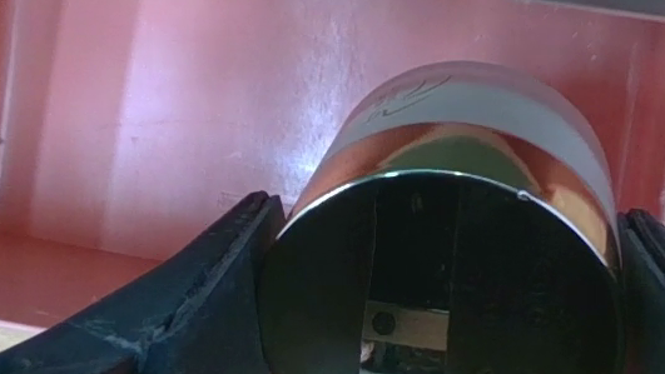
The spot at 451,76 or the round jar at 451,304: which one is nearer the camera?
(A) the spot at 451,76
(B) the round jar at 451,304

B

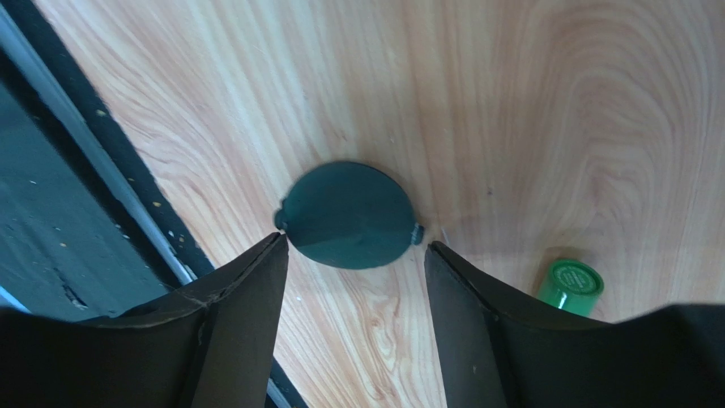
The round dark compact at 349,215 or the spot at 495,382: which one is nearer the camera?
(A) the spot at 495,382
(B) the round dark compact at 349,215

A

